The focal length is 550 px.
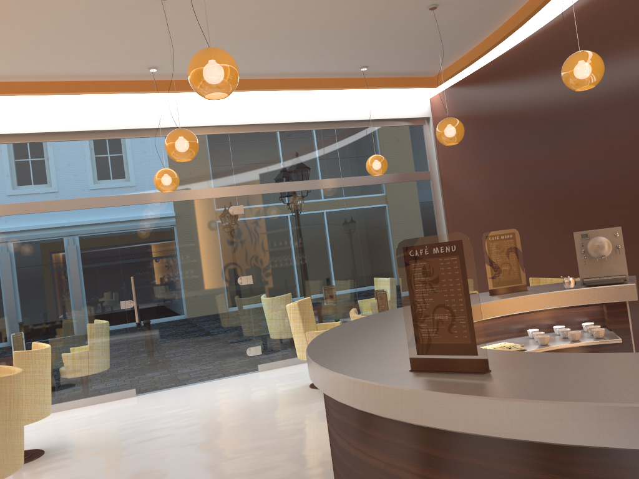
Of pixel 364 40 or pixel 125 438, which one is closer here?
pixel 125 438

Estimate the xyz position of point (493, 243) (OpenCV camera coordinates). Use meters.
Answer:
(1.14, 0.03, 3.63)

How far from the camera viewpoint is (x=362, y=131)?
338 inches

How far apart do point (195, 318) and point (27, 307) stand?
6.77ft

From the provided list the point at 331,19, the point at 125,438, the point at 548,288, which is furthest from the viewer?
the point at 331,19

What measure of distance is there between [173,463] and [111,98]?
15.7 feet

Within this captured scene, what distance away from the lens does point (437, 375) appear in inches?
64.8

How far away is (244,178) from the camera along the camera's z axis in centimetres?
790

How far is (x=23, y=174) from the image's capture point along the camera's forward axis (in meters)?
6.95

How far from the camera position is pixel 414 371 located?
1.72m

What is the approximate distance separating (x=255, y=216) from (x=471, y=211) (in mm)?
3186

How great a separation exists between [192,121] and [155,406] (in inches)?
148

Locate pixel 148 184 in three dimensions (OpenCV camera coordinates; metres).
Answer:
(-2.30, -0.74, 7.45)

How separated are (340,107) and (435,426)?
24.1ft

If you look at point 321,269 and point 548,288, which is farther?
point 321,269

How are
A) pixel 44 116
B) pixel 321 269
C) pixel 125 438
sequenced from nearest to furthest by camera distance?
pixel 125 438 < pixel 44 116 < pixel 321 269

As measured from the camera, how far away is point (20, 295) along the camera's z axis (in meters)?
6.84

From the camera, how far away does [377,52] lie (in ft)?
23.2

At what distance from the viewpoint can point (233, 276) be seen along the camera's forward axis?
25.4ft

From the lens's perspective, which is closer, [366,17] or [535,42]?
[366,17]

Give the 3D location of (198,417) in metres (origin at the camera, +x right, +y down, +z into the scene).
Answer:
(-1.26, 1.85, 5.75)

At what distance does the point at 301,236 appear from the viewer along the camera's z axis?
8120 mm

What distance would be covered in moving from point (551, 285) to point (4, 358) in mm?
6279
